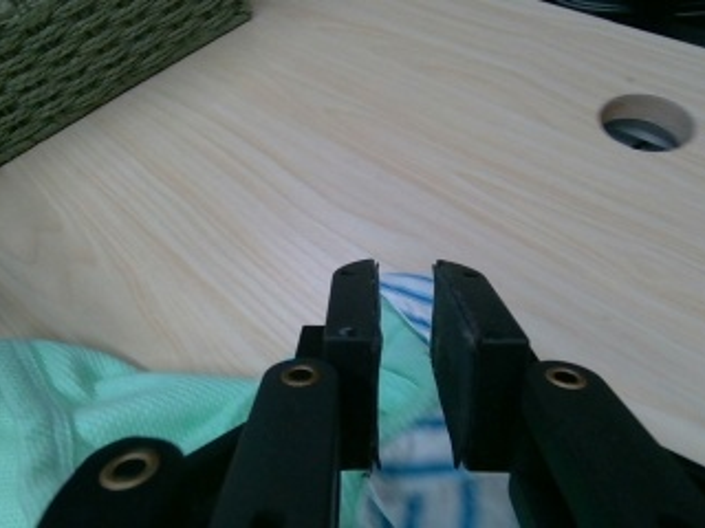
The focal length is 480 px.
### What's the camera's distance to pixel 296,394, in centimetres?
6.5

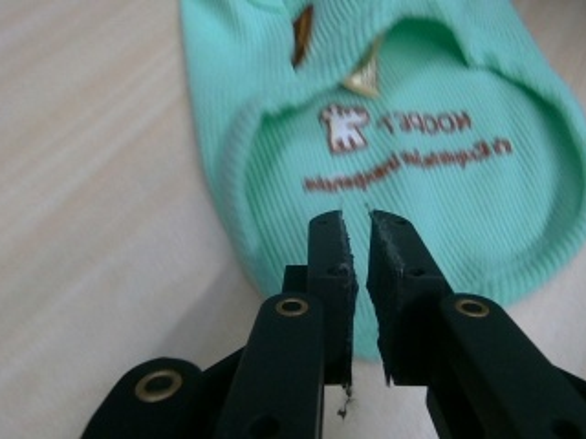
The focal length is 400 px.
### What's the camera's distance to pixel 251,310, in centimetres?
13.6

